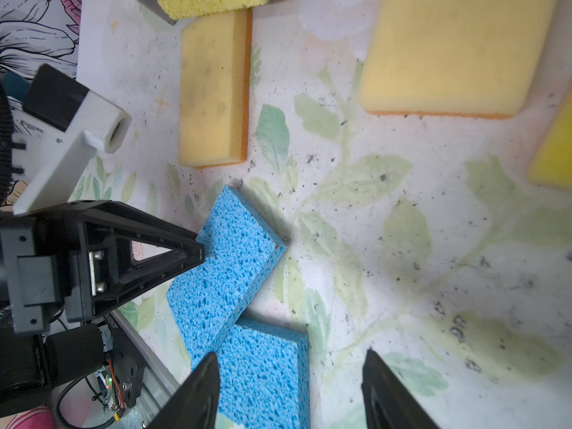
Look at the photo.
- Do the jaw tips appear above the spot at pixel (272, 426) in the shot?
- Yes.
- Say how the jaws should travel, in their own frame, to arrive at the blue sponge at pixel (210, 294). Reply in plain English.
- Measured from the fingertips in the end effector's frame, the blue sponge at pixel (210, 294) lies 2.5 inches left, 1.8 inches down and 3.6 inches forward.
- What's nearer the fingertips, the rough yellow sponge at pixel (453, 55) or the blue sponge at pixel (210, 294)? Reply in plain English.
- The jaws are nearer to one of the rough yellow sponge at pixel (453, 55) and the blue sponge at pixel (210, 294), namely the blue sponge.
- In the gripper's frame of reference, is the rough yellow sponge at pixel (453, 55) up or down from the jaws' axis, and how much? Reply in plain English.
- The gripper's vertical error to the rough yellow sponge at pixel (453, 55), expressed in its own frame, is 4.1 inches up.
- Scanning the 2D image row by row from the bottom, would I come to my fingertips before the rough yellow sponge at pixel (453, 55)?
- Yes.
